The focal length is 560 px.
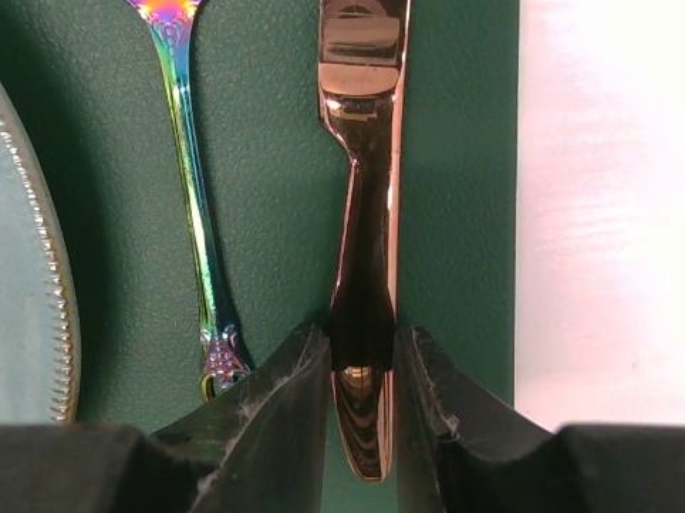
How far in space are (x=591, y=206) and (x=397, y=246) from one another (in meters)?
0.053

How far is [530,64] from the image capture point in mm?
132

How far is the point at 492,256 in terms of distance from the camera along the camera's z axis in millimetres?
146

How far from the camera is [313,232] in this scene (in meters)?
0.142

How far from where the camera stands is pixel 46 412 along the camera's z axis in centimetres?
13.4

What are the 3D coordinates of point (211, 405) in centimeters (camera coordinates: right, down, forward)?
(-2.1, 2.4, 8.9)

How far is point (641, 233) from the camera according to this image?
0.481ft

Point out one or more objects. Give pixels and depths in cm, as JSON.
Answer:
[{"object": "iridescent spoon", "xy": [185, 158], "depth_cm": 13.4}, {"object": "copper knife", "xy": [364, 117], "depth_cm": 13.0}]

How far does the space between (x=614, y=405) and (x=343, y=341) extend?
0.088 m

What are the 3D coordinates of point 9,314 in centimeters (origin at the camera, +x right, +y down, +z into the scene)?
(-7.5, 1.3, 12.8)

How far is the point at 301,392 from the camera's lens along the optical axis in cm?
9.5

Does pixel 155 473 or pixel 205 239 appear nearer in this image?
pixel 155 473

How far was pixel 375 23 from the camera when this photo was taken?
0.405 feet

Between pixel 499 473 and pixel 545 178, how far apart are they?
4.48 inches

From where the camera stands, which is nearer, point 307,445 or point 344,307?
point 307,445

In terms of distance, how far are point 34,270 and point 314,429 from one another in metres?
0.071

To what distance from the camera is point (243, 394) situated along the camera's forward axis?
9.3 centimetres

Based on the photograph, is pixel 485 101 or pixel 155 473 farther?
pixel 485 101
